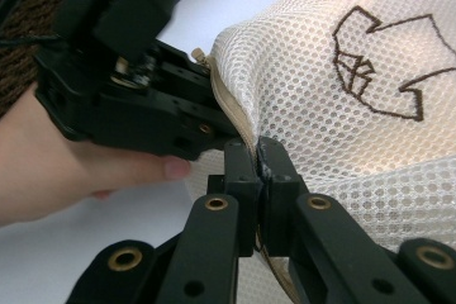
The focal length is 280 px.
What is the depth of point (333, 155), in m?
0.163
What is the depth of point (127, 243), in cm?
6.2
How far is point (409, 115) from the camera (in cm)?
17.4
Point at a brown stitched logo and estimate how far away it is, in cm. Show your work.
Location: (381, 66)
Opposite edges: (344, 16), (421, 81)
Size in pixels = sqrt((421 - 344)**2 + (81 - 16)**2) = 101 px
Physical size ~ 6.7 cm
Distance = focal length * physical size / size in pixels = 280 * 6.7 / 101 = 18.6 cm
